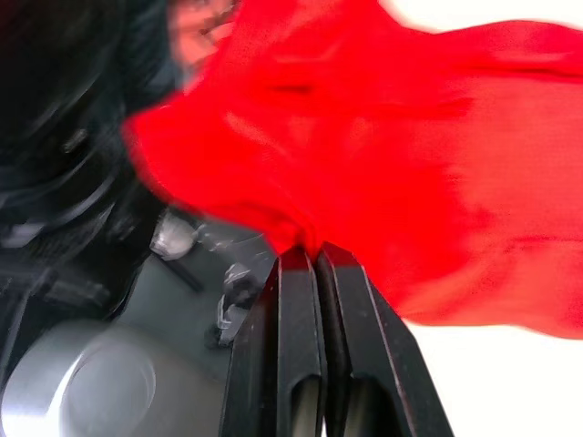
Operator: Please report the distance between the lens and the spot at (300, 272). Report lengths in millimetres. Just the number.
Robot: 74
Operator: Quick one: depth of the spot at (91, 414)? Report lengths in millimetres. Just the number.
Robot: 210
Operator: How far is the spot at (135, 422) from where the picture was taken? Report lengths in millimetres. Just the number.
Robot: 215
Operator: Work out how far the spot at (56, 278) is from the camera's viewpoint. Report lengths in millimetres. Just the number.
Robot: 237
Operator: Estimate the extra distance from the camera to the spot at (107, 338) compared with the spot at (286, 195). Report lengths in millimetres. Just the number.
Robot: 143
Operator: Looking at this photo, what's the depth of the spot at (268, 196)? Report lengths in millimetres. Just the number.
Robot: 95
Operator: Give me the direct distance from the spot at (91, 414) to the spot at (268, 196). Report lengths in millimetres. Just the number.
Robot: 202
